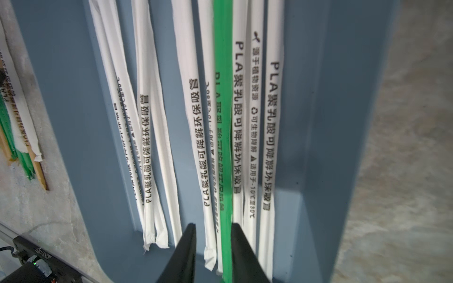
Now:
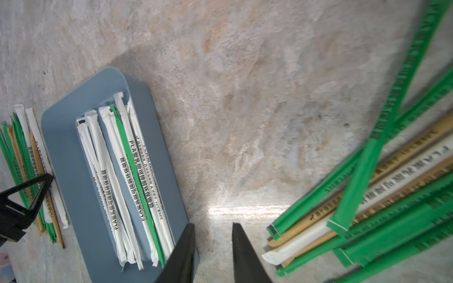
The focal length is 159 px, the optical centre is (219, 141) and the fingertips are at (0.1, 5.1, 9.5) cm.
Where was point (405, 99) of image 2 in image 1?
out of view
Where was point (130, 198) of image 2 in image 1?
[191, 164]
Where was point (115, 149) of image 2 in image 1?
[184, 54]
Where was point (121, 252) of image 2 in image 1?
[149, 233]
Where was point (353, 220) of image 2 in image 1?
out of view
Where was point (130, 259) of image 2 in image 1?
[161, 243]
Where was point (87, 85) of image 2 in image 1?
out of view
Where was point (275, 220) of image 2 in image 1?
out of view
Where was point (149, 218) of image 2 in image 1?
[228, 209]
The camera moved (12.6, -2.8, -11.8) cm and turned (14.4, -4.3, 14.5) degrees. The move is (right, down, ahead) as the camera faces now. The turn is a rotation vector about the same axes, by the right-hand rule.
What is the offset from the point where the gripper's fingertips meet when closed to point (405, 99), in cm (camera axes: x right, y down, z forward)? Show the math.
Same point in image 1: out of view, so can't triangulate
Estimated depth ≈ 12.3 cm
Right of the camera ≈ 14.5 cm
Down from the camera ≈ -3.0 cm
From the fingertips = (right, down, depth) - fingertips = (14.5, -3.0, 12.3) - (0.1, 5.1, 9.5) = (14.4, -8.1, 2.8) cm
Would the fingertips close on that exact spot? no
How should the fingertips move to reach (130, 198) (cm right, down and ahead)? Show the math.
Same point in image 1: (191, 164)
Lens distortion: small
Without the rotation = (191, 164) rotated by (-14.4, 4.3, -14.5) degrees = (214, 212)
Disparity in x = 214 - 130 = 84 px
Pixels from centre = 214 - 219 = -5 px
Depth = (focal length × move right - pixels from centre × move ahead) / disparity = (159 × 12.6 - (-5) × (-11.8)) / 84 = (2003.4 - 59) / 84 = 1944.4 / 84 = 23.1 cm
Right of the camera ≈ -12.9 cm
Down from the camera ≈ 7.7 cm
From the fingertips = (right, down, depth) - fingertips = (-12.9, 7.7, 23.1) - (0.1, 5.1, 9.5) = (-13.0, 2.6, 13.6) cm
Would the fingertips close on that exact spot? no
